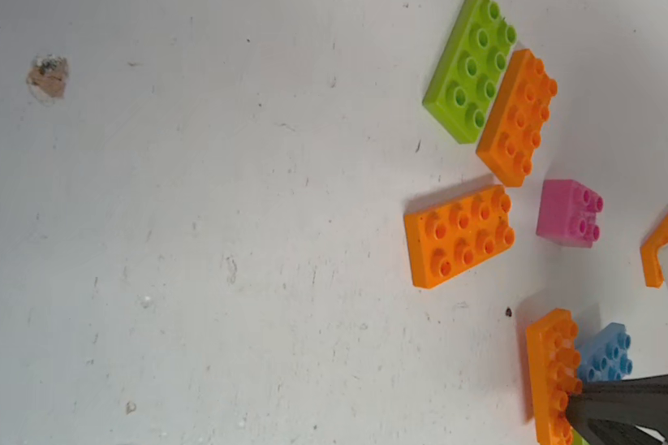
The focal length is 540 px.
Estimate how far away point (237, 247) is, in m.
0.192
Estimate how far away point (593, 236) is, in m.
0.317
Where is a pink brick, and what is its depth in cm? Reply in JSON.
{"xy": [568, 202], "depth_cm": 30.8}
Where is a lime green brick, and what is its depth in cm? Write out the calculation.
Position in the image: (471, 67)
Edge pixels: (447, 129), (496, 3)
Apparent size = sqrt((496 - 447)**2 + (129 - 3)**2) = 135 px
Actual size ~ 6.7 cm
Depth = focal length * actual size / apparent size = 540 * 6.7 / 135 = 26.8 cm
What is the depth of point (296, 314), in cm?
20.9
